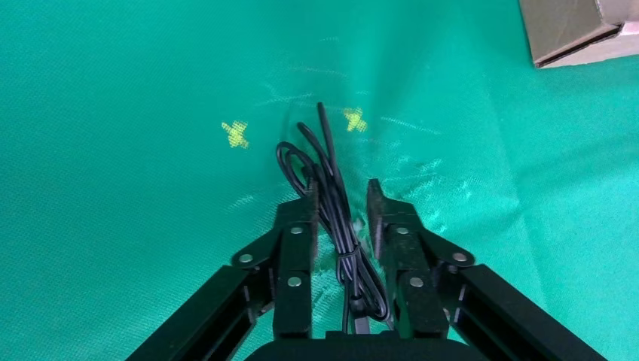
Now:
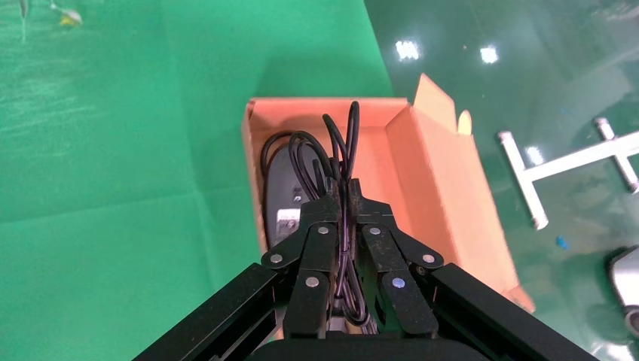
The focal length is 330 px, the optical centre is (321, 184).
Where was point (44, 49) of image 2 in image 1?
out of view
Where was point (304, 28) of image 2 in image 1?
out of view
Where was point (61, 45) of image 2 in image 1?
out of view
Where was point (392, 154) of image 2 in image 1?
out of view
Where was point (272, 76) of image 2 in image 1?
out of view
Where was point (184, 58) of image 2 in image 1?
out of view
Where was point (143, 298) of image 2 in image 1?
out of view
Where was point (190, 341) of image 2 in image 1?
on the gripper
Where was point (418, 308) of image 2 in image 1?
on the gripper
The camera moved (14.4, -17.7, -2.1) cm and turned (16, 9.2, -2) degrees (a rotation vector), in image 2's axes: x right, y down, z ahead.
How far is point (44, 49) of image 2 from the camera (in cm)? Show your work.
Same point in image 1: out of view, so can't triangulate
Estimated depth ≈ 28.1 cm
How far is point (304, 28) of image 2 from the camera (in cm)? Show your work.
Same point in image 1: out of view, so can't triangulate
Estimated depth ≈ 40.9 cm
